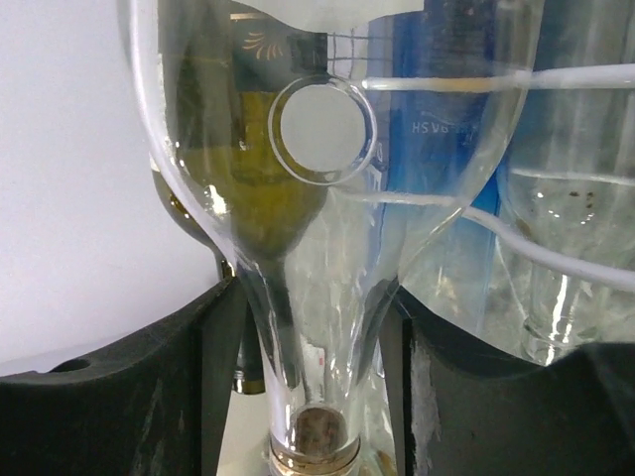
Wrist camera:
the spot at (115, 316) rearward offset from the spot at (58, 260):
22.7 cm
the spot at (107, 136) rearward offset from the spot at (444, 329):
27.9 cm
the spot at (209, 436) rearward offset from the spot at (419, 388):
2.3 cm
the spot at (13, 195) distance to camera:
40.8 cm
